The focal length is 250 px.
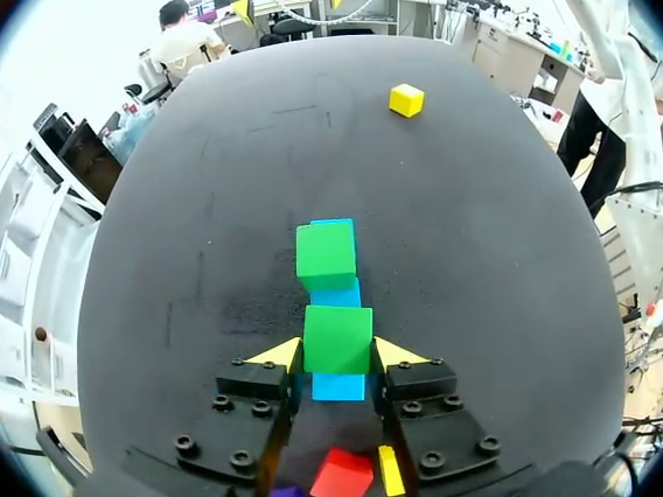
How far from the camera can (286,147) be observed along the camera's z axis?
252 millimetres

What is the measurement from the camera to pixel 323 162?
236mm

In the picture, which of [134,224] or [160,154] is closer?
[134,224]

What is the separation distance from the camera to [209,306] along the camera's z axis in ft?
0.592

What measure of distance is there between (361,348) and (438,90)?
1.243 feet

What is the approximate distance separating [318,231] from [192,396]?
16.5cm

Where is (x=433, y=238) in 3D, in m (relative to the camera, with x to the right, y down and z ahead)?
(0.085, -0.008, 0.191)

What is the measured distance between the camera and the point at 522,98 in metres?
1.203

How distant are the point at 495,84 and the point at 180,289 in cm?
59.1

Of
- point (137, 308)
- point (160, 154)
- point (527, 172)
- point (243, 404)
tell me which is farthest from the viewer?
point (160, 154)

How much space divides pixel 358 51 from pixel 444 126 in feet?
0.939

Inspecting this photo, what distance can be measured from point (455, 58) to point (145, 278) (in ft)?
2.178

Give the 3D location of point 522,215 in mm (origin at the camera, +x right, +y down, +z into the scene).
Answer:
(195, -34, 195)

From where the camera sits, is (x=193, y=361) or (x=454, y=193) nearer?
(x=193, y=361)

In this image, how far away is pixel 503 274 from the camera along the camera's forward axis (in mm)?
172

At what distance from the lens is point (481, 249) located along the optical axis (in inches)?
7.22

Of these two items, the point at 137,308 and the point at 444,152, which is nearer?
the point at 137,308

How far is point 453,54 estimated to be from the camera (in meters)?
0.380

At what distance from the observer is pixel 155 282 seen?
19.3 centimetres

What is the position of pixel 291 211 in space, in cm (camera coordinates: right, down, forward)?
(-3.5, -3.2, 21.3)

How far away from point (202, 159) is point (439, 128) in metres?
0.293

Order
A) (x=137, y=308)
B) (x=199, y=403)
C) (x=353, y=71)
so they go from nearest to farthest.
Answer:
1. (x=199, y=403)
2. (x=137, y=308)
3. (x=353, y=71)

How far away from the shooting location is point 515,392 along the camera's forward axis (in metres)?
0.128
